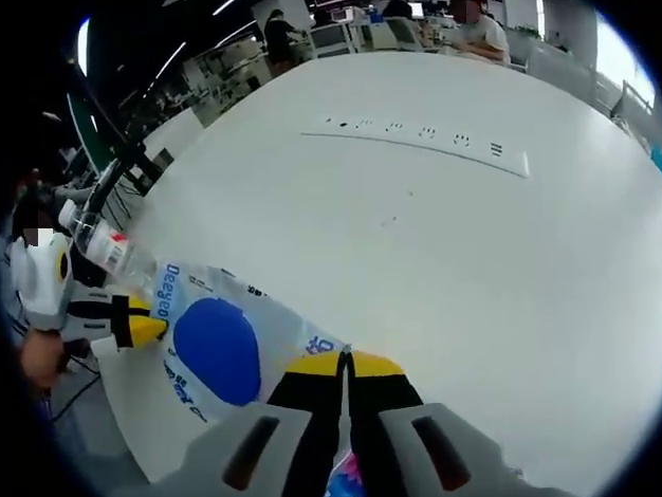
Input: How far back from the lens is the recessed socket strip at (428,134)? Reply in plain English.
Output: 22.1 centimeters from the camera.
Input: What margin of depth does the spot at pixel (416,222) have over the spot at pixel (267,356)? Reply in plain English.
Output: Close to 3.2 centimeters.
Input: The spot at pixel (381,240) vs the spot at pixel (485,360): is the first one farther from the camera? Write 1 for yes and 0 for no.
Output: 1
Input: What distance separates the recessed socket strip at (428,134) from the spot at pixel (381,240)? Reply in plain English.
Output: It comes to 15.9 centimeters.
